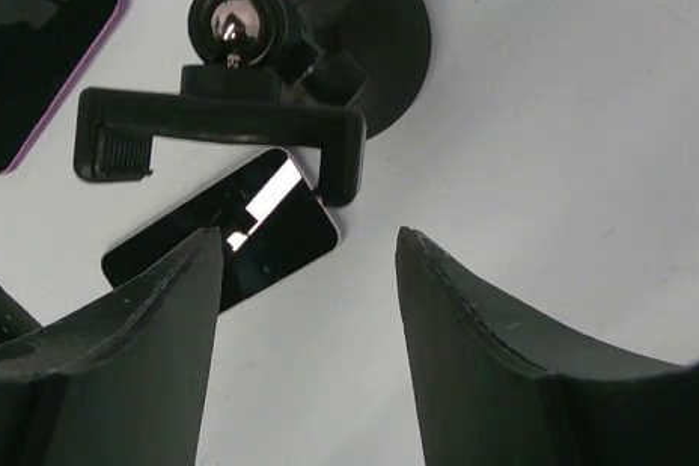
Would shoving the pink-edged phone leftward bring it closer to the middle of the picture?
no
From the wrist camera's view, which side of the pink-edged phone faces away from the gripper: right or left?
left
